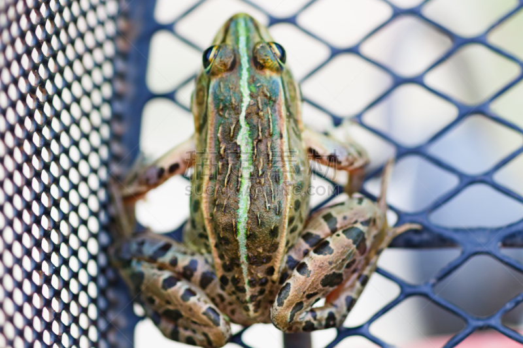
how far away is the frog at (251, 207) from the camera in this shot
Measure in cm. 14 cm.
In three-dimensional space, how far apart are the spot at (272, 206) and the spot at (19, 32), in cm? 6 cm.
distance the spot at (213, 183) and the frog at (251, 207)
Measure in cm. 1 cm.
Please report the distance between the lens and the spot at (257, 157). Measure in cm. 15 cm.
